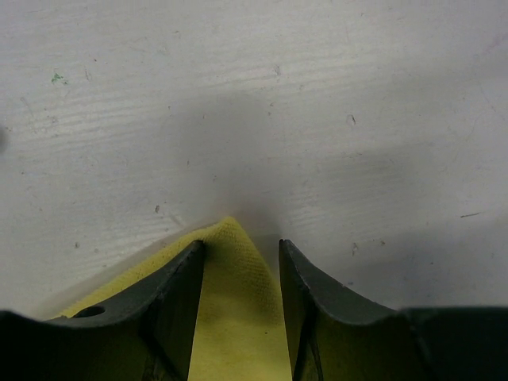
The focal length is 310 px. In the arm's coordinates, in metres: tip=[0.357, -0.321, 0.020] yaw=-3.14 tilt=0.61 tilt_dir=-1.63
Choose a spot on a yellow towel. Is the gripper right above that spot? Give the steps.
Yellow towel: pixel (240, 344)
Going straight down, the gripper lands at: (242, 241)
Error right in the image ≈ -0.001 m
Error up in the image ≈ -0.058 m
Image right, in the arm's axes = (cos(yaw), sin(yaw)) = (cos(-3.14), sin(-3.14)) = (-1.000, -0.002)
Image up, in the arm's axes = (-sin(yaw), cos(yaw)) = (0.002, -1.000)
Move = error right * image right + error up * image up = -0.001 * (-1.000, -0.002) + (-0.058) * (0.002, -1.000) = (0.001, 0.058) m
Target = tip + move = (0.357, -0.321) + (0.001, 0.058) = (0.358, -0.263) m
Length of the move = sqrt(0.001^2 + 0.058^2) = 0.058 m
Lined up (within 0.02 m)? 0.058 >= 0.02, so no
